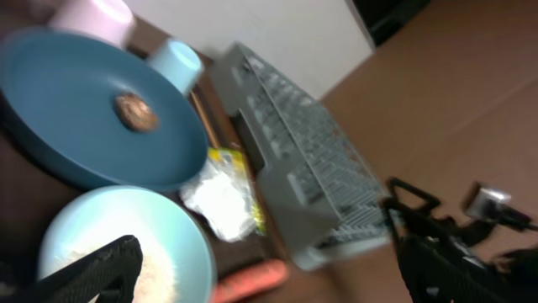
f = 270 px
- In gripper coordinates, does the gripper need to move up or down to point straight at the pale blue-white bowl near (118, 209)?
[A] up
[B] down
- B
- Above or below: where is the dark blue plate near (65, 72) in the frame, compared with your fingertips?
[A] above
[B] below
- A
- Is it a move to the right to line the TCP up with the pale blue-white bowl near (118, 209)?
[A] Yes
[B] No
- B
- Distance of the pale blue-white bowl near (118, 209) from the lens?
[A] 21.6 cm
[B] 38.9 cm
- A
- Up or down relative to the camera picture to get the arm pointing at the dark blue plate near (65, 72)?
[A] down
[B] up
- B
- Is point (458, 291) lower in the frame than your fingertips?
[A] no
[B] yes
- B
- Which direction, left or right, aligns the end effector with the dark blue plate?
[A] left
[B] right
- A
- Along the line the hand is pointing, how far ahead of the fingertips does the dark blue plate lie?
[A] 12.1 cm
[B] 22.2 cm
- B
